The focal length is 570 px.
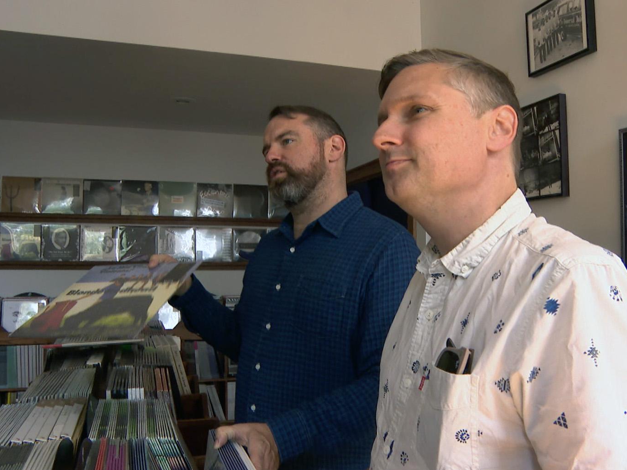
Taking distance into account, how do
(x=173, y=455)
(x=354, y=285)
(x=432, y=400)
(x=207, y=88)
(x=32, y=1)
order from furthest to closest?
1. (x=207, y=88)
2. (x=32, y=1)
3. (x=354, y=285)
4. (x=173, y=455)
5. (x=432, y=400)

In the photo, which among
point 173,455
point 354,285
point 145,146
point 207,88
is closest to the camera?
point 173,455

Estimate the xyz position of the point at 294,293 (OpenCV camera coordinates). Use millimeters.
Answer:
(-50, 159, 1535)

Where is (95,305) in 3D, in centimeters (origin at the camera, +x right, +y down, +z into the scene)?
(-42, 14, 109)

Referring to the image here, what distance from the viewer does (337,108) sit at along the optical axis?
13.2 ft

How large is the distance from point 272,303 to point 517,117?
93 centimetres

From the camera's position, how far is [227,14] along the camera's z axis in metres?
3.00

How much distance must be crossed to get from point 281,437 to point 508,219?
2.19 ft

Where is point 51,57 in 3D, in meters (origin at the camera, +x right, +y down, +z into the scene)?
(-1.41, -0.95, 3.08)

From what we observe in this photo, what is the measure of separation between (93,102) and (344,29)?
1.92 m

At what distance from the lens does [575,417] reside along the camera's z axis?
556 mm

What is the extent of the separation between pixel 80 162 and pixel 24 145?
429 millimetres

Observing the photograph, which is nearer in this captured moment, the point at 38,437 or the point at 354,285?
the point at 38,437

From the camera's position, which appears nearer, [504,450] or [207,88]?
[504,450]

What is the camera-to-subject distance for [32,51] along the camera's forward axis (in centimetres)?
298

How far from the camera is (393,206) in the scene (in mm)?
4068

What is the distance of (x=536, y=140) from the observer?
2206 millimetres

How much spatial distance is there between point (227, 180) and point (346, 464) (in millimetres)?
3897

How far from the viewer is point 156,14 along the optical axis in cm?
288

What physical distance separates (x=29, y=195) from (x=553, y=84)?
13.1ft

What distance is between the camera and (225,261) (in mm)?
4964

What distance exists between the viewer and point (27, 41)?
2840mm

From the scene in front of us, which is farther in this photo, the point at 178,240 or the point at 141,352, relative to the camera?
the point at 178,240
